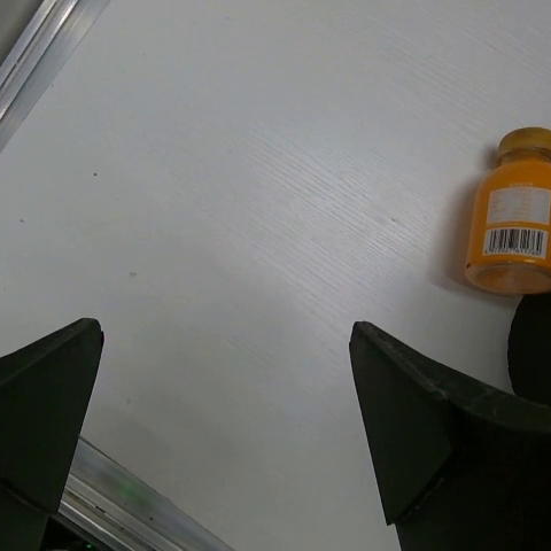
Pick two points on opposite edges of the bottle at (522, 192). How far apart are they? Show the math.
Physical size ≈ 12.1 cm
Edge pixels: (515, 293), (527, 128)
Size in the image = sqrt((527 - 515)^2 + (293 - 128)^2) = 165 px
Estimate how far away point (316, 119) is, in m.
0.37
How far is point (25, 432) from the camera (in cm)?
10.1
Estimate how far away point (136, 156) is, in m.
0.37
